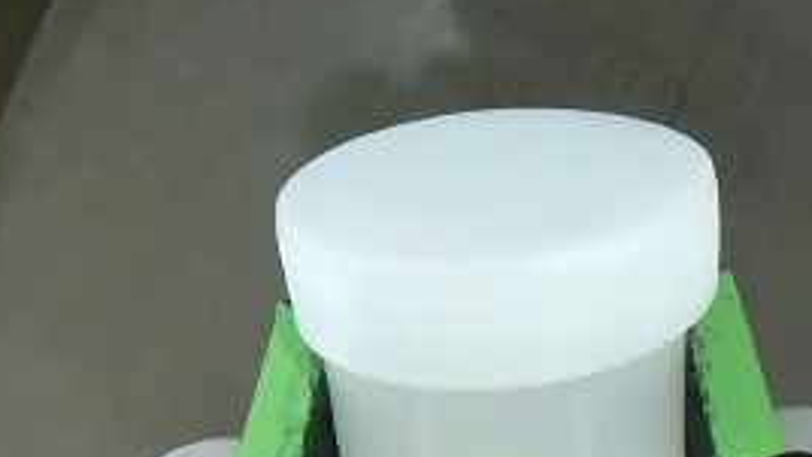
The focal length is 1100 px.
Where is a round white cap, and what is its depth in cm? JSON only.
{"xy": [471, 249], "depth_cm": 11.7}
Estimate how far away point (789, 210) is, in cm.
24.2
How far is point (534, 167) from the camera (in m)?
0.137
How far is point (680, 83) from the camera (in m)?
0.240
